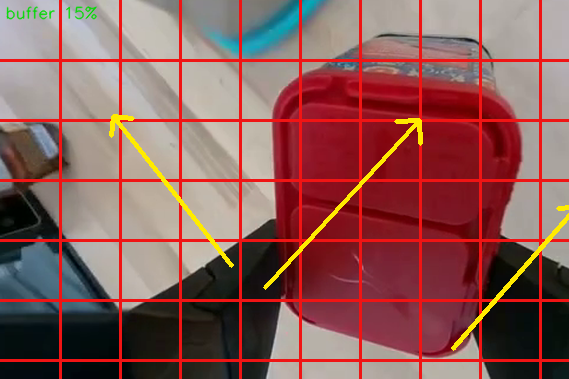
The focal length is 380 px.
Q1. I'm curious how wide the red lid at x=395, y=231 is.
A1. 47 mm

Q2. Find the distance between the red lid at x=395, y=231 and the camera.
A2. 80 mm

